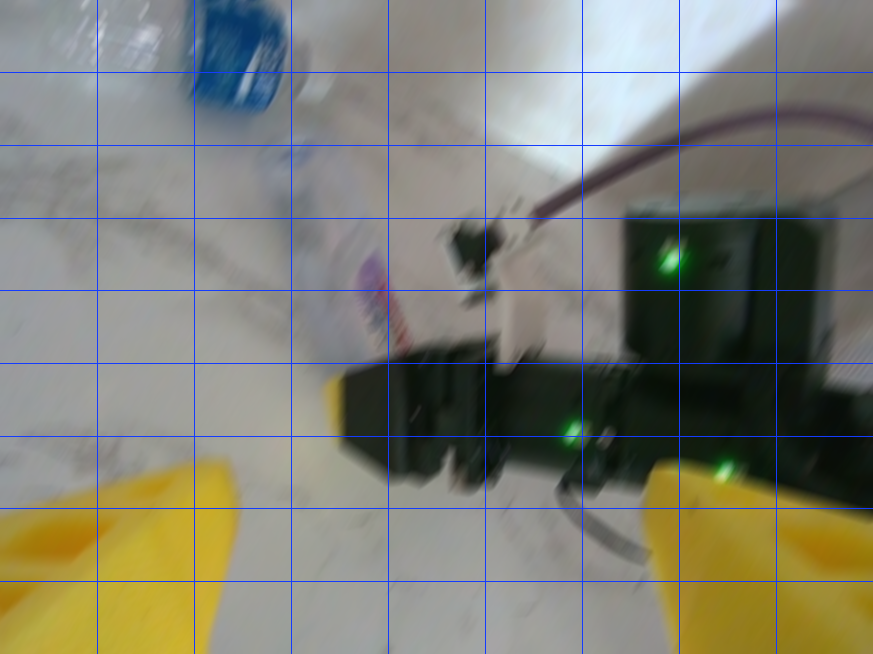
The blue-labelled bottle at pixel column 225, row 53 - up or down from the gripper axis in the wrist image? In the gripper's camera frame, the direction toward the blue-labelled bottle at pixel column 225, row 53 is up.
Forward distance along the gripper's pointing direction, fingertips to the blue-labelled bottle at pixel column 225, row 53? The approach depth from the fingertips to the blue-labelled bottle at pixel column 225, row 53 is about 27 cm.
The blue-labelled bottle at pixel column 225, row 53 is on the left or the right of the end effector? Compared with the jaws, the blue-labelled bottle at pixel column 225, row 53 is off to the left.
